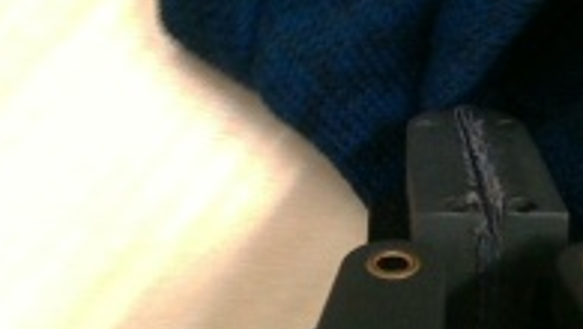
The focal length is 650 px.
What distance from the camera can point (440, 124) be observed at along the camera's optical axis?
92 mm

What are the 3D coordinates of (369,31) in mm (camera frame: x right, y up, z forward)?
(12, 20, 94)

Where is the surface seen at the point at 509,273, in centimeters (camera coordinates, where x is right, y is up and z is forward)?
(2.6, -1.3, 7.6)

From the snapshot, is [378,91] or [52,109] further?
[52,109]

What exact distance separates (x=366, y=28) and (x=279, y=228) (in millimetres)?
39

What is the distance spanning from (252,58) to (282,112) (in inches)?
0.44

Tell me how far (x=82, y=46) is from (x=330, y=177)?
0.050 meters

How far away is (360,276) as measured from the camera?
71 millimetres

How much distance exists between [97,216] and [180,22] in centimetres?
3.6

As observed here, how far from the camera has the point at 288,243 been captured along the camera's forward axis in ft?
0.374

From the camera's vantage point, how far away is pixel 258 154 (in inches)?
4.62

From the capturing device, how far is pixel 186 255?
11.5cm

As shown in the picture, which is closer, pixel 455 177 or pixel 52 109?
pixel 455 177

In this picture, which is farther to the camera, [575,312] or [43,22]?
[43,22]

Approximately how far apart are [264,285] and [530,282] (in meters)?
0.050

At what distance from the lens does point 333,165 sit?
0.111 metres

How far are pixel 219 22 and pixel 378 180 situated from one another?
43mm

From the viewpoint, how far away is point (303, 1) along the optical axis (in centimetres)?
11.0

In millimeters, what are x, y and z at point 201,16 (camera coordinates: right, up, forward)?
(-15, 26, 118)

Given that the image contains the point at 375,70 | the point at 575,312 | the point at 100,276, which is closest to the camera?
the point at 575,312

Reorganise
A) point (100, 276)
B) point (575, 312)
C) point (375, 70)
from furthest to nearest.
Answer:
point (100, 276)
point (375, 70)
point (575, 312)

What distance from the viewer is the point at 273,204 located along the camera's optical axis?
11.5cm

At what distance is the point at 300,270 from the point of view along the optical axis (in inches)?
4.46
